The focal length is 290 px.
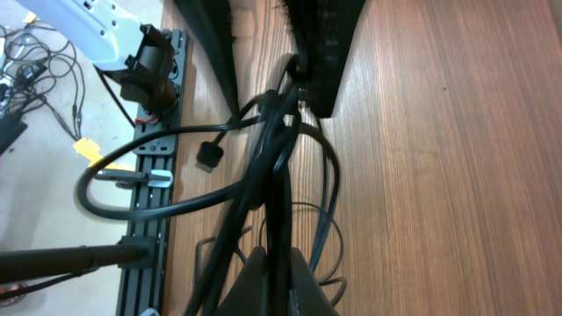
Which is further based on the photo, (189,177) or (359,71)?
(359,71)

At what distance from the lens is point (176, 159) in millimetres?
479

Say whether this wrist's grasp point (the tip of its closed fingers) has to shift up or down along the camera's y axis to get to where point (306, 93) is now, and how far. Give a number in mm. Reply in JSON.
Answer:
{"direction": "up", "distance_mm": 59}

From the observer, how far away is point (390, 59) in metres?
0.546

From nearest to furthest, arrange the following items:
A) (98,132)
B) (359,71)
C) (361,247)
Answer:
(361,247), (359,71), (98,132)

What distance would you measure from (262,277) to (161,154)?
42.6 cm

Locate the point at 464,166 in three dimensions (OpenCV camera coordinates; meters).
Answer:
(0.325, 0.016, 0.492)

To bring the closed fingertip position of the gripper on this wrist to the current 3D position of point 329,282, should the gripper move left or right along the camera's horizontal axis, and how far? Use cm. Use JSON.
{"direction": "right", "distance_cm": 8.0}

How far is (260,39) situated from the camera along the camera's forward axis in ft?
1.805

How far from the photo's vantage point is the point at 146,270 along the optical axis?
41.6 centimetres

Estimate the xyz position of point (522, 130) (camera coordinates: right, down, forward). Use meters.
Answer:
(0.444, -0.049, 0.513)

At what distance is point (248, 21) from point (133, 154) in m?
0.331

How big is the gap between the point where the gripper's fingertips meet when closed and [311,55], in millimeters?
72

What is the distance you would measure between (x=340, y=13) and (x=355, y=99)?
456 millimetres

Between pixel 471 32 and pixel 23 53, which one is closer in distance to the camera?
pixel 471 32

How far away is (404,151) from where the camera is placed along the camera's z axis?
1.630 ft

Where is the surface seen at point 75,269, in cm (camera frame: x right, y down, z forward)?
(-19.8, 11.0, 27.6)

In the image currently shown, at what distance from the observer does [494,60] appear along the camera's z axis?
1.811ft

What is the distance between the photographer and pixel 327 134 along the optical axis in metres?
0.502

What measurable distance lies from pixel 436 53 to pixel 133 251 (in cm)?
63.1

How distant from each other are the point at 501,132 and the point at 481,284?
27.0 cm

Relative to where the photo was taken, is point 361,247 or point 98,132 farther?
point 98,132

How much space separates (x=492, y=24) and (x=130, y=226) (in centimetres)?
77.8

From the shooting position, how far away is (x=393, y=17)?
573mm

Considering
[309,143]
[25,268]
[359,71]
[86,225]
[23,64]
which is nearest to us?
[25,268]

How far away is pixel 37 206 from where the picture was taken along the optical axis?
115.0 cm

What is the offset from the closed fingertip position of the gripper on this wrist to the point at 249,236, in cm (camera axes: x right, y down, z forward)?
(-4.5, 9.1, 35.7)
